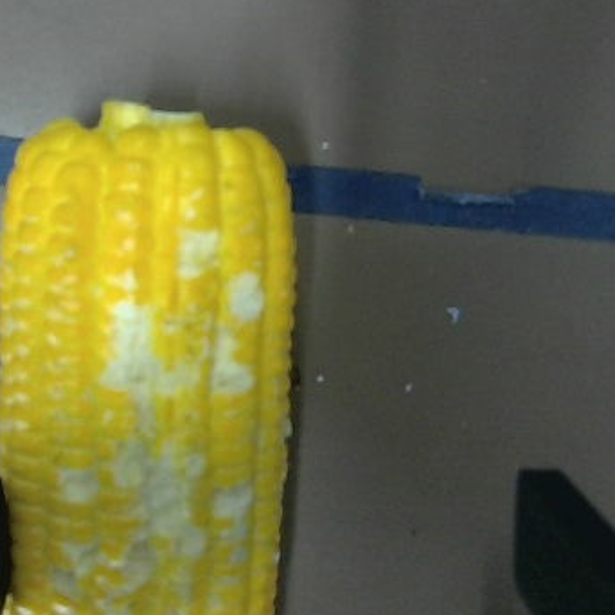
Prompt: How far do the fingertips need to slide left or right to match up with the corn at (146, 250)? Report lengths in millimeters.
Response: left 19 mm

